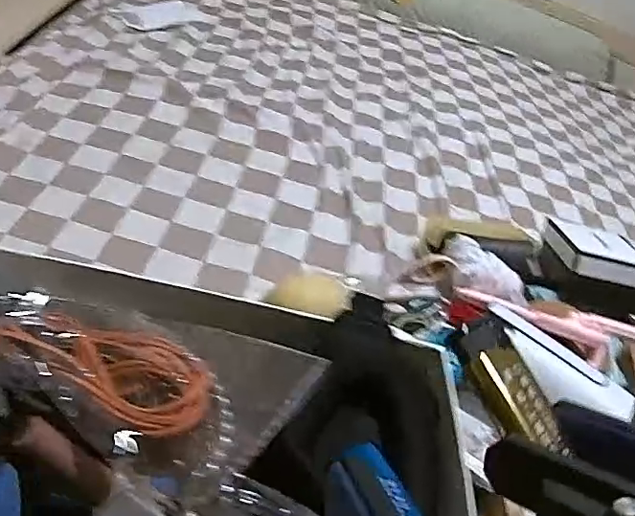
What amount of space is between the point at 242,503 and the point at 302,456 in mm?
51

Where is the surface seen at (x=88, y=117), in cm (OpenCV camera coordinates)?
(-23.5, -15.4, 57.8)

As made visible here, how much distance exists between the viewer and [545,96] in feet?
3.23

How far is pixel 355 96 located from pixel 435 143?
0.423 feet

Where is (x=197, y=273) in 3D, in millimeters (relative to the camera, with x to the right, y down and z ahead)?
(-96, 12, 465)

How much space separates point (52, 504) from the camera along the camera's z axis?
0.684 feet

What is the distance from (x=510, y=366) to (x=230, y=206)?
0.41 metres

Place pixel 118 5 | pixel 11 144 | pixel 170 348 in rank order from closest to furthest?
pixel 170 348
pixel 11 144
pixel 118 5

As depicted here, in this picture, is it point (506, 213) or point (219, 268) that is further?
point (506, 213)

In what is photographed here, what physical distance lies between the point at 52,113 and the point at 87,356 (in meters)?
0.43

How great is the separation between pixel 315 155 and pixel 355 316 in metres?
0.37

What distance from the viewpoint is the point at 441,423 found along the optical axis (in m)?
0.28

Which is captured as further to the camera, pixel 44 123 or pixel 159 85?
pixel 159 85

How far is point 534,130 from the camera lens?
85.3 centimetres

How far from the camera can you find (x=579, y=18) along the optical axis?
119.0 cm

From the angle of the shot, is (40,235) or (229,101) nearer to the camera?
(40,235)

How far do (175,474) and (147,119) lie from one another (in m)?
0.49

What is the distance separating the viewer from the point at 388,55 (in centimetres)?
93.1

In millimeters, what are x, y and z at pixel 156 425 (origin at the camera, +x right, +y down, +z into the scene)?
(-57, 61, 201)

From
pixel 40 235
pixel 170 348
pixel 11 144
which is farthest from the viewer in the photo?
pixel 11 144

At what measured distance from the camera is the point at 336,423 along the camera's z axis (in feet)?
0.87

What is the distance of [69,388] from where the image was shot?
0.21 metres

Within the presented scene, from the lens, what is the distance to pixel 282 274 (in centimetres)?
49.2
